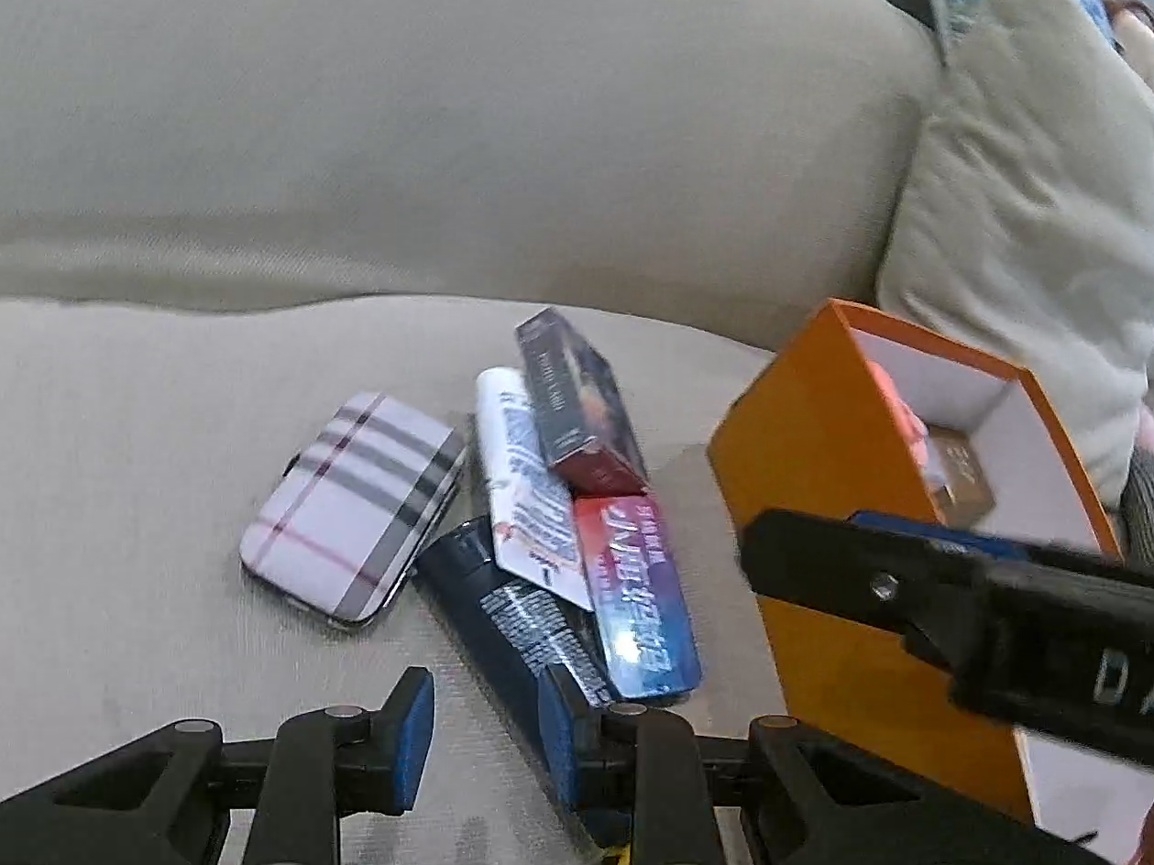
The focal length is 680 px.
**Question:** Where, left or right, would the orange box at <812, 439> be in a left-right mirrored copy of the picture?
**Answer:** left

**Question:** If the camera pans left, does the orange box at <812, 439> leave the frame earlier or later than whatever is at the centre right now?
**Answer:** earlier

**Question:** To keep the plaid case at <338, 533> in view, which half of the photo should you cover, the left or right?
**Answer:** right

